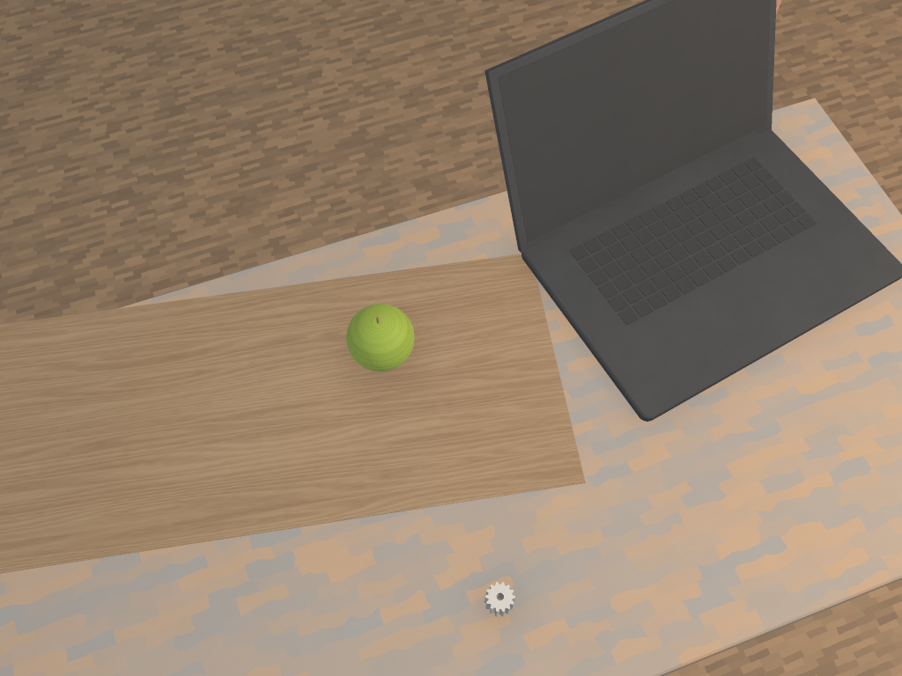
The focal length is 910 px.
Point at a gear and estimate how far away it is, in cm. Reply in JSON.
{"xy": [501, 594], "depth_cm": 83.8}
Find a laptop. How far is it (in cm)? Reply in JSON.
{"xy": [673, 197], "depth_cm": 105.6}
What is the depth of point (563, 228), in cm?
103.2
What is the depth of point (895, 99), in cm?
214.2
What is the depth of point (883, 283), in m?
1.000
